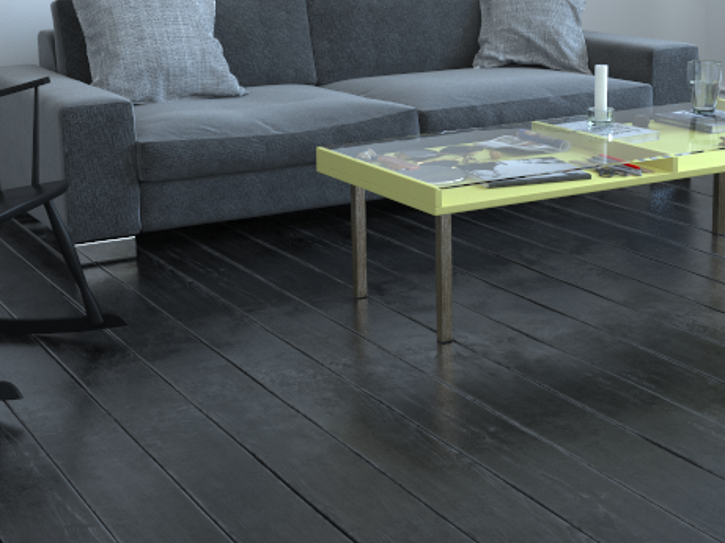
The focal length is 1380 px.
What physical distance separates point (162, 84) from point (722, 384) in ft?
7.24

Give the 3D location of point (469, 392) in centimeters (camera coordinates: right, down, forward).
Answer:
(23, 26, 302)

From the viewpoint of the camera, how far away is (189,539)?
238cm

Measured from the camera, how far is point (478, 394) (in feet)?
9.87

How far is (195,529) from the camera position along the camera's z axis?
7.93 feet

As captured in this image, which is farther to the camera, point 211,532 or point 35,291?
point 35,291

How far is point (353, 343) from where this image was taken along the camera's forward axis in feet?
11.0

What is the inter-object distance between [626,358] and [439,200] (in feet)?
1.84

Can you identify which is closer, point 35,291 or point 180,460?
point 180,460

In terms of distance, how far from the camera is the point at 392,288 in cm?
377

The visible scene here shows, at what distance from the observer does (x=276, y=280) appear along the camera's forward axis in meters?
3.87

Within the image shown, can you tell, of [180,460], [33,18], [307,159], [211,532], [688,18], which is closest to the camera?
[211,532]

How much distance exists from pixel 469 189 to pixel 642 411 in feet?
2.36

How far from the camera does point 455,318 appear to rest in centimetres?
351

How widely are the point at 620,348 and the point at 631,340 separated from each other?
0.07 metres

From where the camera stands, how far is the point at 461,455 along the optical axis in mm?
2696

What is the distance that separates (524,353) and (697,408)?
474 millimetres

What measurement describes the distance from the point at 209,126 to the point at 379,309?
0.93 metres

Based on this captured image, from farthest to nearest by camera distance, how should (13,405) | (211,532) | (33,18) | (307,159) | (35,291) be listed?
(33,18) > (307,159) > (35,291) > (13,405) > (211,532)

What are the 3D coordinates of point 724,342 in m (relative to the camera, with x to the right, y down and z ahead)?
(0.85, 0.16, 3.31)

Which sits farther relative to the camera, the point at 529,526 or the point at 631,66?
the point at 631,66

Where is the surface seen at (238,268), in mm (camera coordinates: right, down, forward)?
(-359, -10, 4004)

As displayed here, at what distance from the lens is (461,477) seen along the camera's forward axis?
2.60 metres
